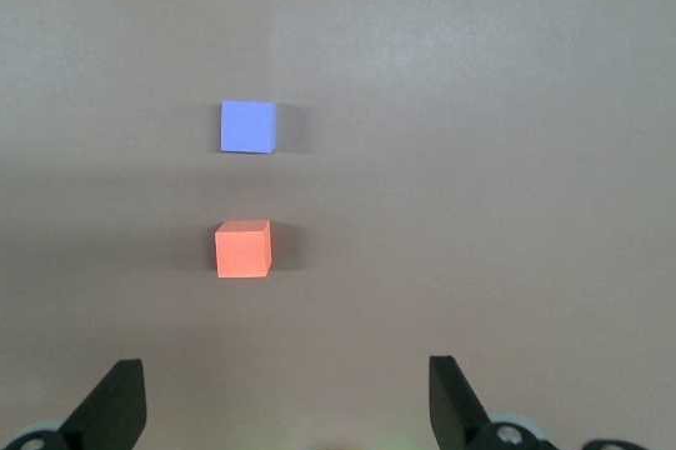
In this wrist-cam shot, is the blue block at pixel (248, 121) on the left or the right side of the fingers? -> Hmm, left.
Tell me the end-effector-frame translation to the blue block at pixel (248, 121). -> It's 0.070 meters left, 0.092 meters up and 0.429 meters forward.
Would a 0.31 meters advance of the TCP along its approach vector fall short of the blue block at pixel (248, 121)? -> Yes.
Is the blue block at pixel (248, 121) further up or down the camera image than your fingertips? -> The blue block at pixel (248, 121) is further up in the camera image.
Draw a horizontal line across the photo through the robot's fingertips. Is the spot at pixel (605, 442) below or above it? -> The spot at pixel (605, 442) appears below the robot's fingertips in the photo.
